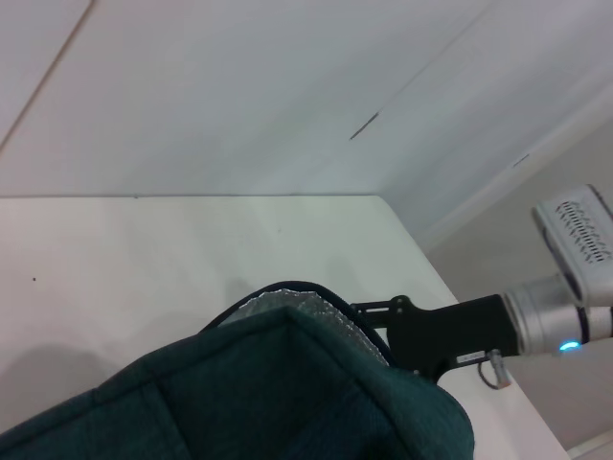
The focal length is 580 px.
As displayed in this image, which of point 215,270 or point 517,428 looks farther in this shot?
point 517,428

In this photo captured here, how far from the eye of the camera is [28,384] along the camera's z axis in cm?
34.1

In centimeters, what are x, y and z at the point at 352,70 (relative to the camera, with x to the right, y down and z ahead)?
(4.6, -14.3, 51.6)

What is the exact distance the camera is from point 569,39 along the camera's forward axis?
29.19 inches

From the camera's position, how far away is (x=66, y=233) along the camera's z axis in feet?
1.41

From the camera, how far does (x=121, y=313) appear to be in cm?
42.0

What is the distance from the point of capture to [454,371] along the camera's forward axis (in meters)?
0.74

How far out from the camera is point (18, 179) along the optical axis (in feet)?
1.31

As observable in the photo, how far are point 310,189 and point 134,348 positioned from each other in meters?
0.37

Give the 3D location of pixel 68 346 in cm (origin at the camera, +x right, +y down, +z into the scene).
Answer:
(-14.8, 7.2, 37.5)

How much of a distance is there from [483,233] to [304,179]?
3.084 feet

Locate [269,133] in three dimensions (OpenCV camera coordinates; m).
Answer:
(-0.028, -0.091, 0.535)

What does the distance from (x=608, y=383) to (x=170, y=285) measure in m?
1.29

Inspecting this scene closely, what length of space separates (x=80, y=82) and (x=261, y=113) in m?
0.17

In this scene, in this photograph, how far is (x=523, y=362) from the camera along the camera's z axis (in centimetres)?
148.6

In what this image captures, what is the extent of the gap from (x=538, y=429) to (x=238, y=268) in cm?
53.1

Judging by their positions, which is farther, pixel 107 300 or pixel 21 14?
pixel 107 300

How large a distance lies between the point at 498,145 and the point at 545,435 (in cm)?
47.6

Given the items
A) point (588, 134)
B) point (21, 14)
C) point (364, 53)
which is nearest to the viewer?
point (21, 14)

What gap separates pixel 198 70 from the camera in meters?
0.40

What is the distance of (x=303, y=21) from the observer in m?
0.41

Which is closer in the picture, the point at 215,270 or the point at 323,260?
the point at 215,270

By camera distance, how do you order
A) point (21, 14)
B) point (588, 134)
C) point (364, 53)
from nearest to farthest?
1. point (21, 14)
2. point (364, 53)
3. point (588, 134)
